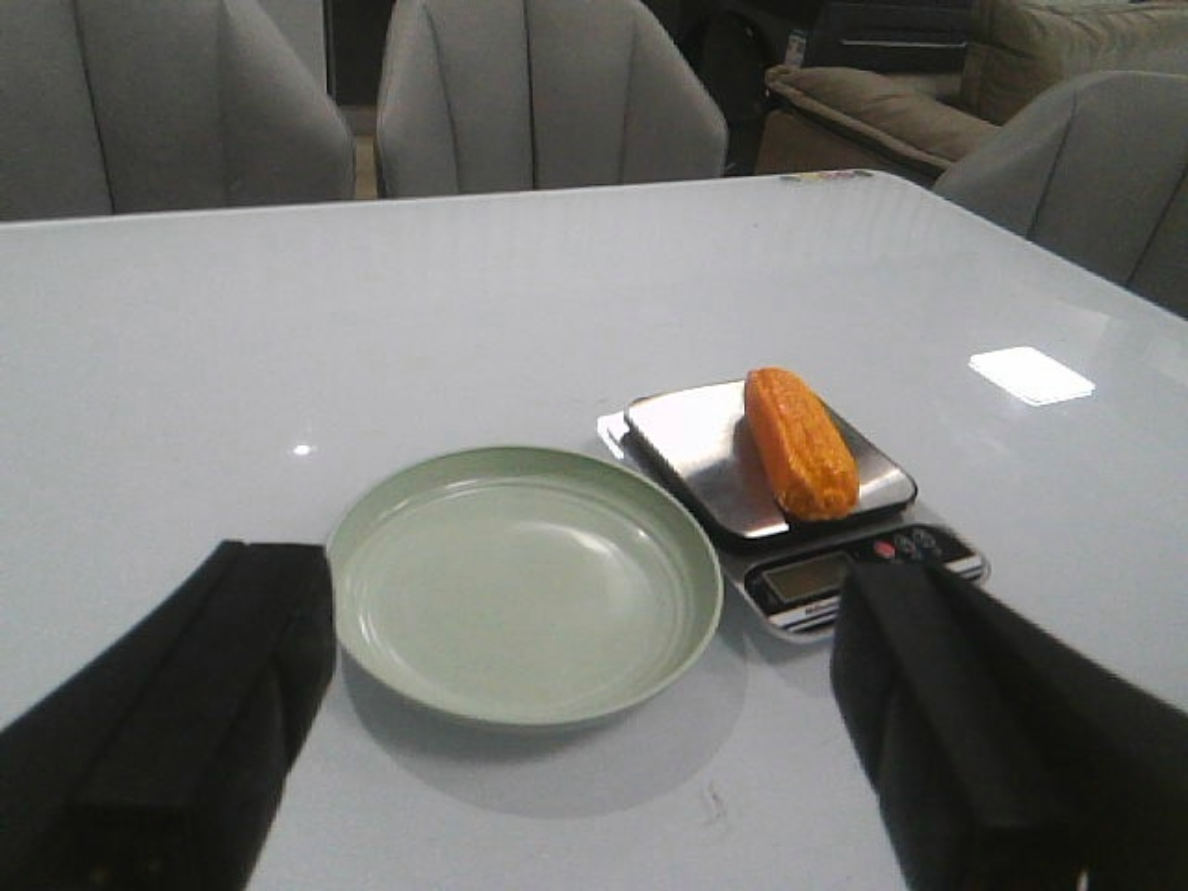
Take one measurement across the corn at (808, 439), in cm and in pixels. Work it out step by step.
True size ≈ 4.4 cm
Edge pixels: (761, 456), (836, 430)
Size in the image = √((836 − 761)² + (456 − 430)²) = 79 px
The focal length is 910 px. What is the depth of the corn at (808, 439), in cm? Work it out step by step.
Depth = focal length × true size ÷ size in the image = 910 × 4.4 ÷ 79 = 50.7 cm
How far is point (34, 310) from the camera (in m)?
0.665
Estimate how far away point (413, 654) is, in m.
0.423
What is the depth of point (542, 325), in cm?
72.9
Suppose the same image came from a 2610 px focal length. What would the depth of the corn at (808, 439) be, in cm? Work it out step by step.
Depth = focal length × true size ÷ size in the image = 2610 × 4.4 ÷ 79 = 145.4 cm
